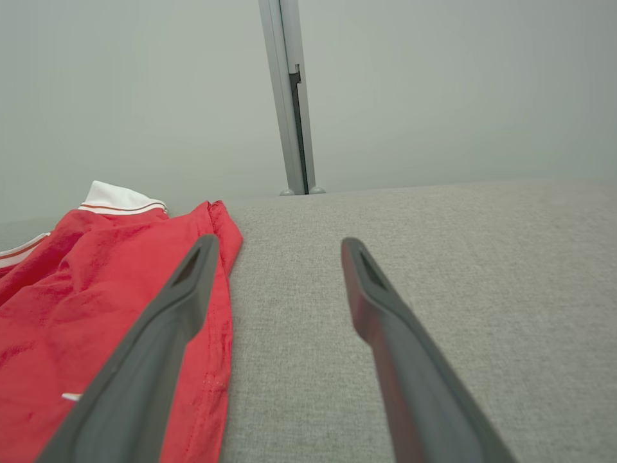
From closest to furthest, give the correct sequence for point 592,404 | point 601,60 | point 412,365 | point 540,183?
point 412,365 < point 592,404 < point 540,183 < point 601,60

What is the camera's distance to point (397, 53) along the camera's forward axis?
0.549 metres

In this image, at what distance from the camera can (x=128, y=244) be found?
28.8 centimetres

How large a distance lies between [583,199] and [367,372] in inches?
12.11

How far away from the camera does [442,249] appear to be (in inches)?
11.03

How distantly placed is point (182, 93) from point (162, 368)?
2.215 ft

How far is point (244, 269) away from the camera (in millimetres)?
281

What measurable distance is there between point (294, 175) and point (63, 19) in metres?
0.554

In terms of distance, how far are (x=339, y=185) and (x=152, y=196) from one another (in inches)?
18.09

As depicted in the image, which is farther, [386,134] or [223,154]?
[223,154]

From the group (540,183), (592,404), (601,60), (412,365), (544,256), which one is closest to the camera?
(412,365)

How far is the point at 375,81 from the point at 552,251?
0.431 meters

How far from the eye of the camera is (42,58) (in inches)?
23.72

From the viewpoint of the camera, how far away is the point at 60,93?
0.640 metres

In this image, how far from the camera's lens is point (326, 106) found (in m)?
0.608

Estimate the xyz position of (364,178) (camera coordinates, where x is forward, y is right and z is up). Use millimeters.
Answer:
(679, 118, 113)

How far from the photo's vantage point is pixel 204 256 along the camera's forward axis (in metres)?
0.092

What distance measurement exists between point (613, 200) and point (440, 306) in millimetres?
253

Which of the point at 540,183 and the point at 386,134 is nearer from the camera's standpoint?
the point at 540,183

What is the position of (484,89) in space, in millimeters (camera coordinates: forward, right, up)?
(564, 306, 248)

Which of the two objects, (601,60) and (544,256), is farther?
(601,60)

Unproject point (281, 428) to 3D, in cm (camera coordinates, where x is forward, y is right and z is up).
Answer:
(16.9, -1.5, -10.6)

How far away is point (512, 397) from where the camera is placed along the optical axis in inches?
6.79
